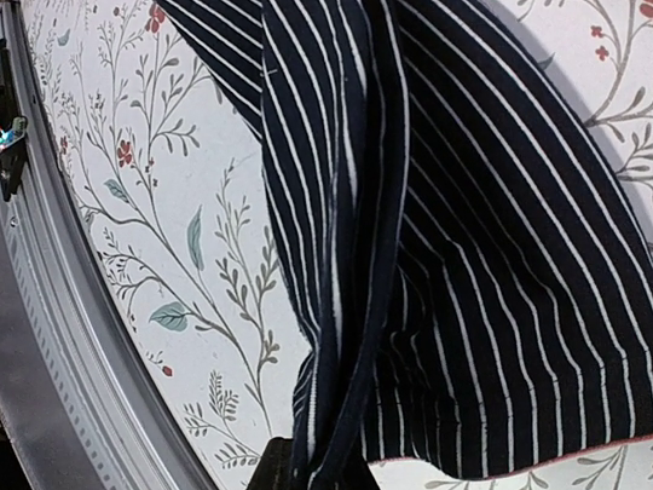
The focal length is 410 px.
Prompt: distance camera point (573, 346)
Use a full sentence.
Response: The distance between the camera and point (573, 346) comes out to 9.8 cm.

Prompt: Which of point (91, 139) and point (238, 353) is at the front, depth-wise? Use a full sentence.
Response: In the comparison between point (91, 139) and point (238, 353), the closer to the camera is point (238, 353).

Prompt: How far do you reckon point (507, 172) is from point (611, 114)? Use a full sentence.
Response: The direct distance between point (507, 172) and point (611, 114) works out to 3.6 cm.

Prompt: Give the depth of point (536, 205) relative to the camera. Use a full sentence.
Response: The distance between the camera and point (536, 205) comes out to 9.8 cm.

Prompt: depth from camera for point (611, 114)
Use a full sentence.
Response: Seen from the camera, point (611, 114) lies at a depth of 9.0 cm.

Prompt: Work out how far point (599, 121) is from the camera's viewpoint. Tell me briefly.
Response: Measured from the camera, point (599, 121) is 9.3 cm away.

Prompt: If I'm looking through this camera, how far away is point (507, 172)? Tell me briefly.
Response: Point (507, 172) is at a depth of 10.0 cm.

